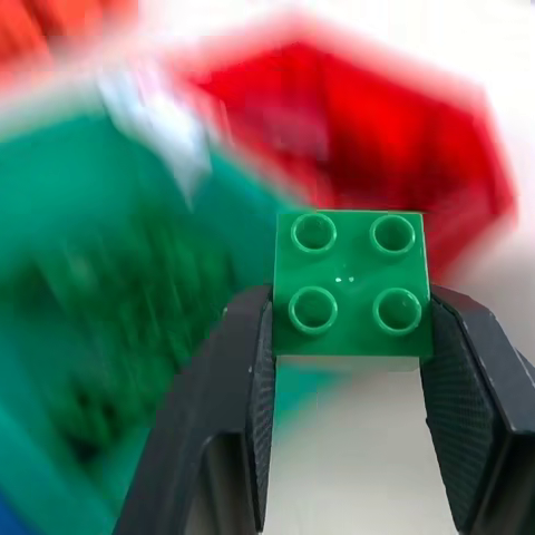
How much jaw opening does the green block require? 3.1 centimetres
